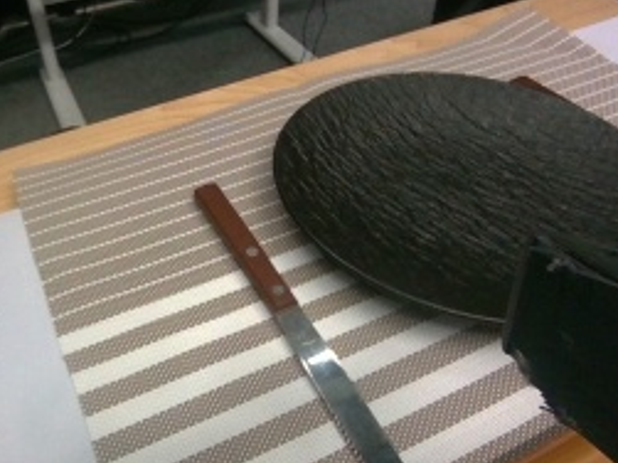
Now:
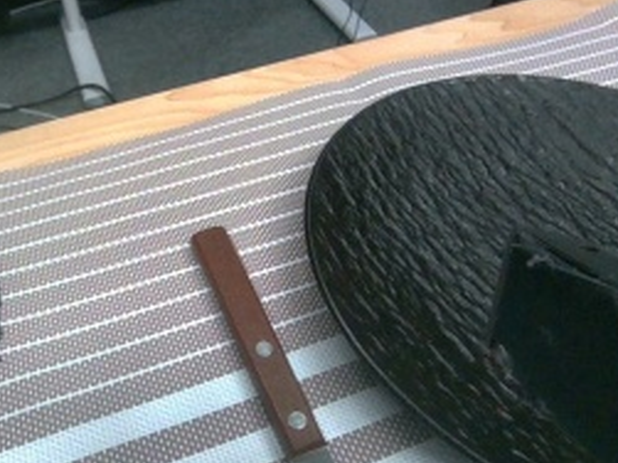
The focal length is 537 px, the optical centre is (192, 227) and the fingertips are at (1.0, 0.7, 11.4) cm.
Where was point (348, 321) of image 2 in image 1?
[312, 231]
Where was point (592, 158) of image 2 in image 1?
[472, 124]
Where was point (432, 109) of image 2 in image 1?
[360, 99]
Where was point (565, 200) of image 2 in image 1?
[454, 152]
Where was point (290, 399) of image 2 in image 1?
[271, 278]
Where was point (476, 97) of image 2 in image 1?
[391, 89]
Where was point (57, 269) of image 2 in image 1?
[96, 221]
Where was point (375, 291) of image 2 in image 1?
[325, 211]
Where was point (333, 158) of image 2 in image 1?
[291, 133]
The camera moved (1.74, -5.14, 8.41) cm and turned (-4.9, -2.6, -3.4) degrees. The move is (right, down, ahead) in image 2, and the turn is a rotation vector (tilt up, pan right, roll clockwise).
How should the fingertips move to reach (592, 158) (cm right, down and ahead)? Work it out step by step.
Same point in image 1: (472, 124)
Lens distortion: small
Corrected for the turn = (472, 124) rotated by (4.9, 2.6, 3.4) degrees = (517, 91)
Parallax in x = 517 − 592 = -75 px
Pixels from centre = 517 − 192 = 325 px
Depth = (focal length × move right − pixels from centre × move ahead) / parallax = (537 × 1.74 − 325 × 8.41) / (-75) = (934.38 − 2733.25) / (-75) = -1798.87 / (-75) = 24.0 cm
Right of the camera ≈ 18.1 cm
Down from the camera ≈ -3.1 cm
From the fingertips = (right, down, depth) − fingertips = (18.1, -3.1, 24.0) − (1.0, 0.7, 11.4) = (17.1, -3.8, 12.6) cm
Would the fingertips close on that exact spot? no
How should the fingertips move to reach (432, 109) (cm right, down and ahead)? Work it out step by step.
Same point in image 1: (360, 99)
Lens distortion: small
Corrected for the turn = (360, 99) rotated by (4.9, 2.6, 3.4) degrees = (401, 58)
Parallax in y = 58 − 109 = -51 px
Pixels from centre = 58 − 227 = -169 px
Depth = (focal length × move down − pixels from centre × move ahead) / parallax = (537 × (-5.14) − (-169) × 8.41) / (-51) = (-2760.18 − (-1421.29)) / (-51) = -1338.89 / (-51) = 26.3 cm
Right of the camera = (x − centre x) × depth / focal length = (432 − 192) × 26.3 / 537 = 11.8 cm
Down from the camera = (y − centre y) × depth / focal length = (109 − 227) × 26.3 / 537 = -5.8 cm
From the fingertips = (right, down, depth) − fingertips = (11.8, -5.8, 26.3) − (1.0, 0.7, 11.4) = (10.8, -6.5, 14.9) cm
Would the fingertips close on that exact spot? no
